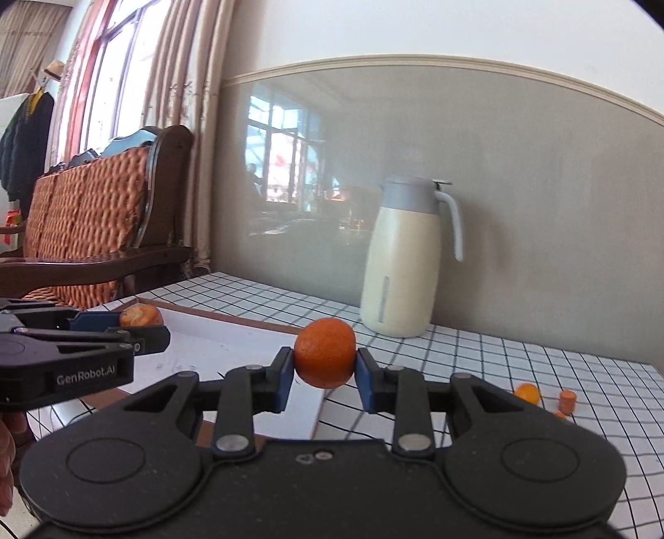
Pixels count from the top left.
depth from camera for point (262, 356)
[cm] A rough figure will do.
41 centimetres
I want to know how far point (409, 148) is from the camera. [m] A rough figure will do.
0.58 metres
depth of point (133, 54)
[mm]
1093 millimetres
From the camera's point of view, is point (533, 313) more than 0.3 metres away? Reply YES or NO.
YES
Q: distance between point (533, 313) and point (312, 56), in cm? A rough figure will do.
79 centimetres
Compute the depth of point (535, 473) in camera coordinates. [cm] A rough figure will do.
4 centimetres
